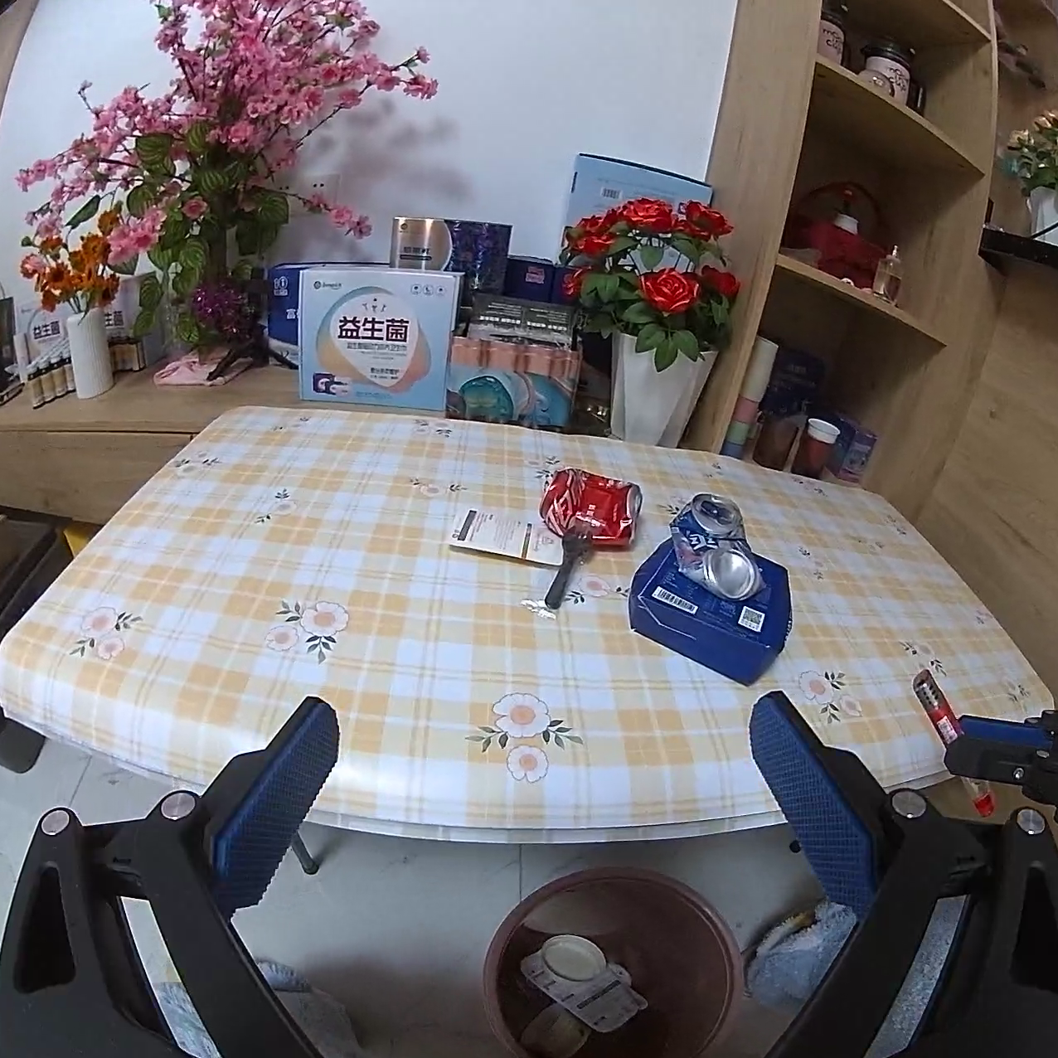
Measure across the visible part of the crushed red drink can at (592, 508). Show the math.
Physical span ≈ 9.8 cm
Edges: (543, 496), (636, 520)
Span in the image = √((636 - 543)² + (520 - 496)²) = 96 px
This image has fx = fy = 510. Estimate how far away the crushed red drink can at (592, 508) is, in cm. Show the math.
Distance from the camera = focal length · physical span / span in the image = 510 · 9.8 / 96 = 52.1 cm
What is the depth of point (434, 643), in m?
0.39
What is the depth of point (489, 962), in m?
0.36
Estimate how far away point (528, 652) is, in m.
0.39
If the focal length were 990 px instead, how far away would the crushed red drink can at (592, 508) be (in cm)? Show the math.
Distance from the camera = focal length · physical span / span in the image = 990 · 9.8 / 96 = 101.1 cm
